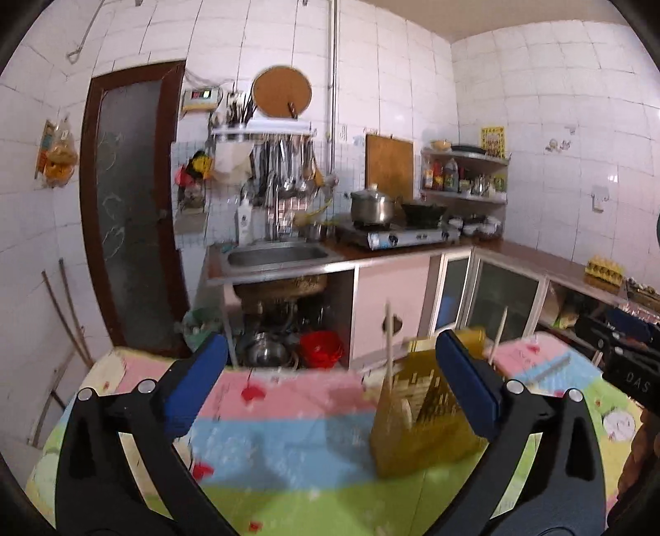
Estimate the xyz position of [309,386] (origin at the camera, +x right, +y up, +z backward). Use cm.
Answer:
(-3.4, -20.1, -37.9)

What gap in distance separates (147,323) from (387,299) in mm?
1489

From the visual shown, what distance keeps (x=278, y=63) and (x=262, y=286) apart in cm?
132.3

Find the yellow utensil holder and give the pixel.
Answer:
(424, 416)

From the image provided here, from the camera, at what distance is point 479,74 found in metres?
1.542

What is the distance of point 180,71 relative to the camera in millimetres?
953

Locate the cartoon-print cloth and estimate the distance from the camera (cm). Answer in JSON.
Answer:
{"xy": [280, 437], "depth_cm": 28.1}

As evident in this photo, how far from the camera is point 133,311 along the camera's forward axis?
123.5 centimetres

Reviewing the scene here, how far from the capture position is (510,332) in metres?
1.256

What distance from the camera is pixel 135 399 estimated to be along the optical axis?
0.054 meters

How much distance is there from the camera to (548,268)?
3.448 ft

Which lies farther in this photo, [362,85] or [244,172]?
[362,85]

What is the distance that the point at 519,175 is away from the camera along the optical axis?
1.511 meters

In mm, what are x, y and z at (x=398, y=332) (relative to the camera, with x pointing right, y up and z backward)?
(416, -423, -1463)

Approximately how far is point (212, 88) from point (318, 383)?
1471mm

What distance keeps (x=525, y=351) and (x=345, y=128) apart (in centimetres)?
156.1

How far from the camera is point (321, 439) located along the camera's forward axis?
0.282m

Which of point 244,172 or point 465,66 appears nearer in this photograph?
point 244,172

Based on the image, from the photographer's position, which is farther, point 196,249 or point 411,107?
point 411,107
